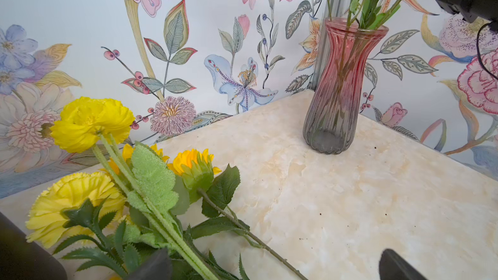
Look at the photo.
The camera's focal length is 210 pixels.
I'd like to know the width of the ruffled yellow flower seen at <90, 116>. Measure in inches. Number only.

1.9

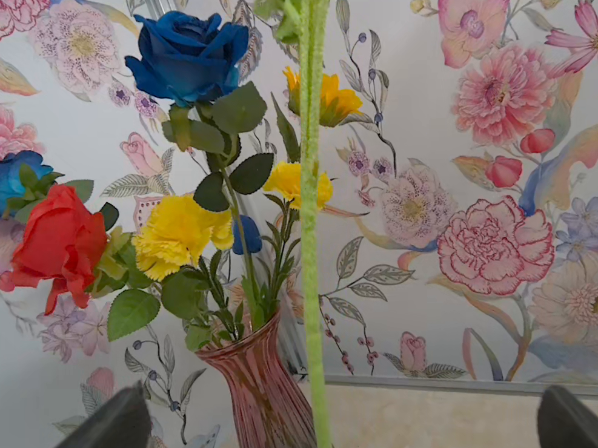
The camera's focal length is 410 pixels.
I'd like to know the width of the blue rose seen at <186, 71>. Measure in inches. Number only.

2.3

